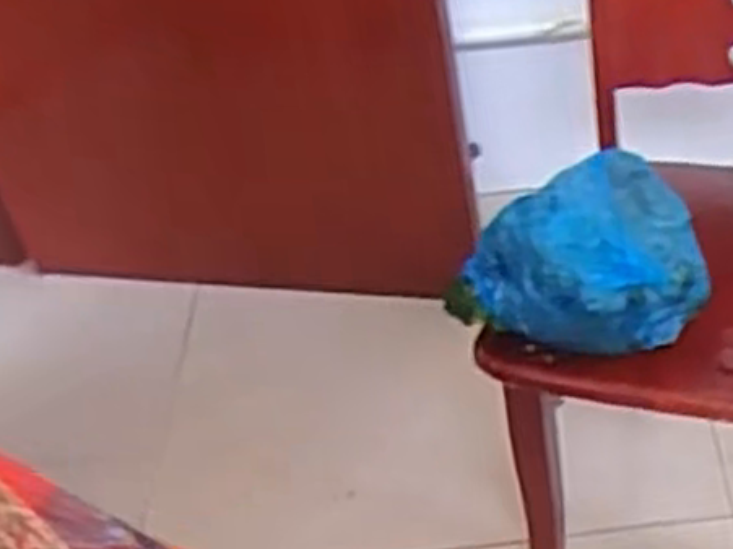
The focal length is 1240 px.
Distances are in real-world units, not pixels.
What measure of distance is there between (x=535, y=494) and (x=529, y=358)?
393 mm

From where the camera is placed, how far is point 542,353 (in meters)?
1.313

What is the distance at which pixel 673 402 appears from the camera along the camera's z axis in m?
1.241

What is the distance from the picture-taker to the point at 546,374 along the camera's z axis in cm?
132.1

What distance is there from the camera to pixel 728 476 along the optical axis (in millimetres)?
1670

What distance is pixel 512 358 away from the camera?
1.347 meters

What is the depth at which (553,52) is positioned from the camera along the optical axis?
2.225m

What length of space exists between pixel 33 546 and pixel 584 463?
1603mm

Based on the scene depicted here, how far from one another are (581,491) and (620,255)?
0.612 meters

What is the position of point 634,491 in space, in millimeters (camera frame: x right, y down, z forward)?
(380, 309, 1724)

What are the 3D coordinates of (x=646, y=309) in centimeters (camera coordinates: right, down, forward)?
(27.9, 3.5, 121.0)

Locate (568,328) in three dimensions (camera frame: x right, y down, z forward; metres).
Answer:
(0.207, 0.056, 1.257)

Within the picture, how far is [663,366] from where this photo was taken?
4.121ft

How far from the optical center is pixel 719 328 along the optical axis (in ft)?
4.306

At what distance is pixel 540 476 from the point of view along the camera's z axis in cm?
167.3
